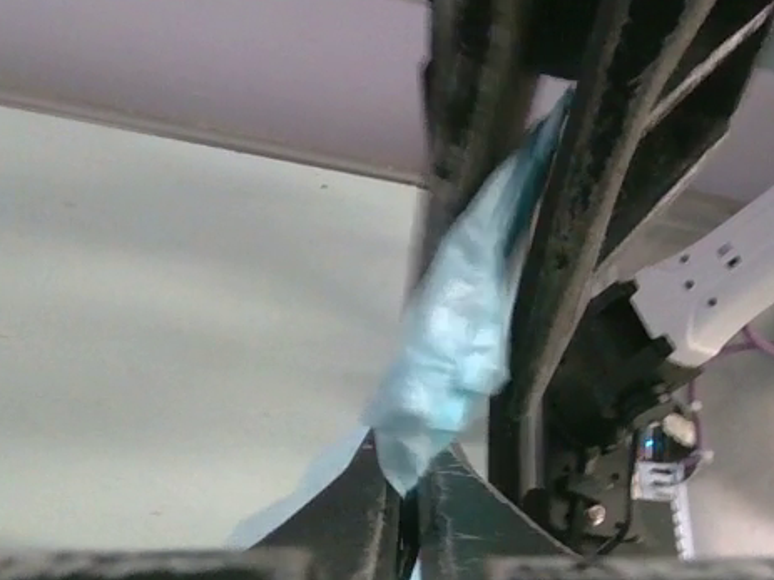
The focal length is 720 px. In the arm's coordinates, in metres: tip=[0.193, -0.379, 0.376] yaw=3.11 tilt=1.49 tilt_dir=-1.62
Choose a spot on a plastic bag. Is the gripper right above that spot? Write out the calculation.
Plastic bag: pixel (448, 373)
Spot straight below the gripper: (413, 429)
Offset right in the image: about -0.004 m
Offset up in the image: about -0.020 m (as if seen from straight overhead; perspective puts the point's pixel above the landing spot)
Image right, in the arm's axes = (cos(yaw), sin(yaw)) = (cos(3.11), sin(3.11)) = (-1.000, 0.032)
Image up, in the arm's axes = (-sin(yaw), cos(yaw)) = (-0.032, -1.000)
Move = offset right * image right + offset up * image up = -0.004 * (-1.000, 0.032) + (-0.020) * (-0.032, -1.000) = (0.005, 0.020) m
New position = tip + move = (0.193, -0.379) + (0.005, 0.020) = (0.198, -0.359) m
Length of the move = sqrt(0.005^2 + 0.020^2) = 0.021 m
Lined up (within 0.02 m)? 0.021 >= 0.02, so no
